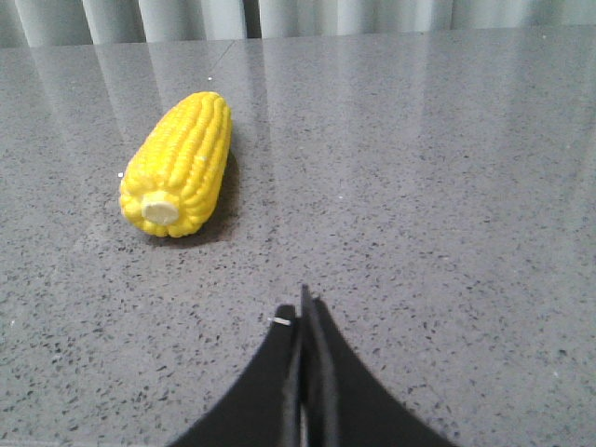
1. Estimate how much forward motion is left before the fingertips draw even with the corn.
Roughly 5.2 inches
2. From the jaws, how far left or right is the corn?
2.5 inches left
